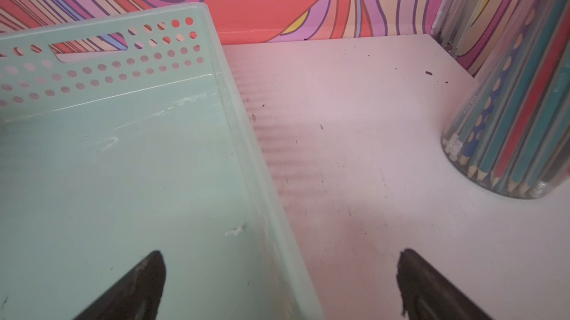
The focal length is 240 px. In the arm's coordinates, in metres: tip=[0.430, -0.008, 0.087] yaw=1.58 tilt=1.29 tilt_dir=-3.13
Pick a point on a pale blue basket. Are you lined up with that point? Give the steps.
Pale blue basket: pixel (107, 163)
Spot straight below the gripper: (285, 310)
Offset right in the picture ≈ -0.164 m
Offset up in the picture ≈ 0.106 m
Picture right, in the arm's axes = (cos(yaw), sin(yaw)) = (cos(1.58), sin(1.58)) = (-0.009, 1.000)
Picture up, in the arm's axes = (-sin(yaw), cos(yaw)) = (-1.000, -0.009)
Move = offset right × picture right + offset up × picture up = -0.164 × (-0.009, 1.000) + 0.106 × (-1.000, -0.009) = (-0.105, -0.165) m
New position = tip + move = (0.430, -0.008) + (-0.105, -0.165) = (0.325, -0.173) m
Distance to move = √((-0.105)² + (-0.165)²) = 0.196 m
Lined up (within 0.02 m)? 0.196 ≥ 0.02, so no
